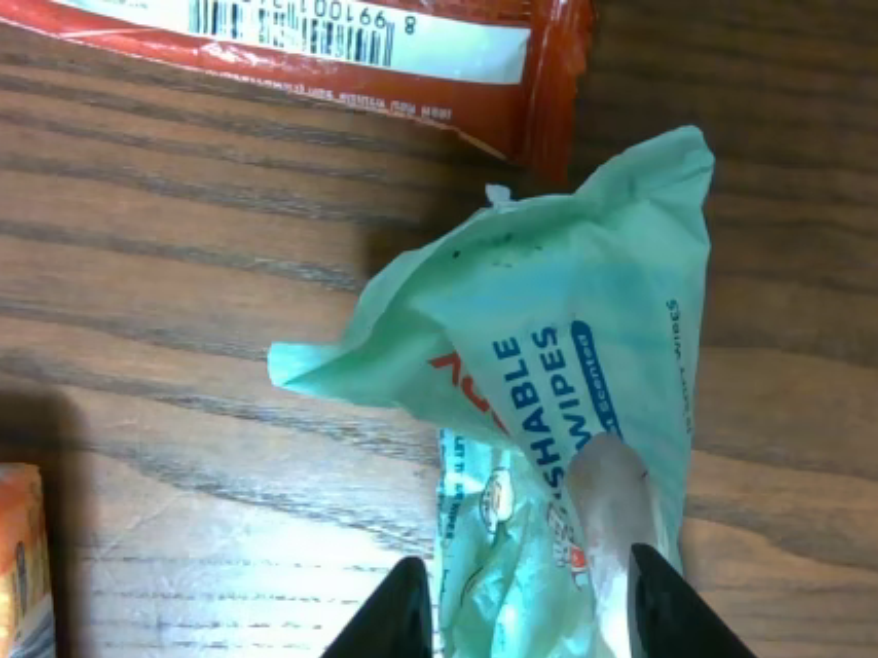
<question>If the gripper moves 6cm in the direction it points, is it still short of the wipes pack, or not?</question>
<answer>nope</answer>
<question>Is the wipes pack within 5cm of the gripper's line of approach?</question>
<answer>yep</answer>
